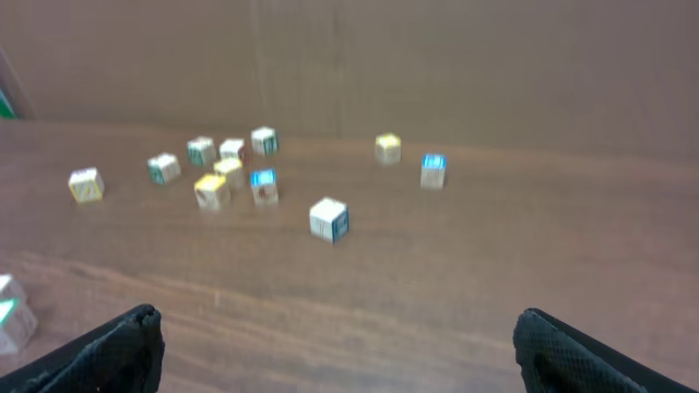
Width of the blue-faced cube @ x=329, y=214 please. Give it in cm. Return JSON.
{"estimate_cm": 4.0}
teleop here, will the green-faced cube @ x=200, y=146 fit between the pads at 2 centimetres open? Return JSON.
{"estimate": false}
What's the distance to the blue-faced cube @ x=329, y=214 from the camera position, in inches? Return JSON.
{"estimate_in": 14.8}
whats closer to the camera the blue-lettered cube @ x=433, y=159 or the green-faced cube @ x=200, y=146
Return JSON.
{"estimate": "blue-lettered cube"}
